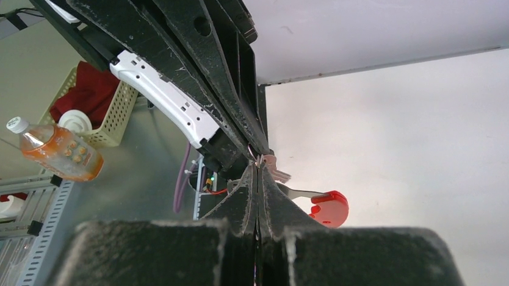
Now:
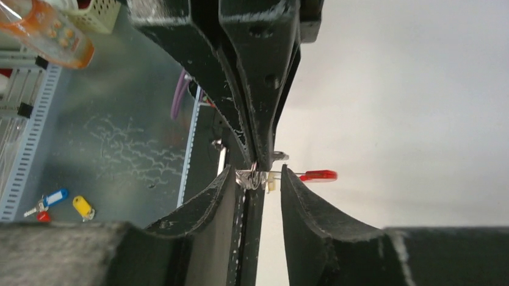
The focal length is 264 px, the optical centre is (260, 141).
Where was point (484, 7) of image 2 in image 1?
[435, 70]
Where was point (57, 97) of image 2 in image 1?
[67, 211]
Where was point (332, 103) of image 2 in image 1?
[326, 172]
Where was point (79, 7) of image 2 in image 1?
[93, 128]
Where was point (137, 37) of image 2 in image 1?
[141, 145]
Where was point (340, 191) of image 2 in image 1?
hidden
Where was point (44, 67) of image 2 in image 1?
[58, 184]
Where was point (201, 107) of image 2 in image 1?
[202, 197]
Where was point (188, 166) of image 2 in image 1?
hidden
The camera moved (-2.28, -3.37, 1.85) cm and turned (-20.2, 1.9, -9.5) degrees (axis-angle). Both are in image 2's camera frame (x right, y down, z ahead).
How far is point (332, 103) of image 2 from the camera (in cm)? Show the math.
In image 1: (326, 172)
Lens distortion: small
With the camera's turn undone = (326, 172) rotated by (20.2, -1.9, 9.5) degrees = (319, 88)
Shift in y = 88 - 103 = -15 px
Pixels from centre = 88 - 141 = -53 px
Depth = (focal length * move down - pixels from centre * move ahead) / shift = (264 * (-3.37) - (-53) * 1.85) / (-15) = (-889.68 - (-98.05)) / (-15) = -791.63 / (-15) = 52.8 cm
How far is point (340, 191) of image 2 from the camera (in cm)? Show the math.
In image 1: hidden, so can't triangulate
Estimated depth: about 48.6 cm
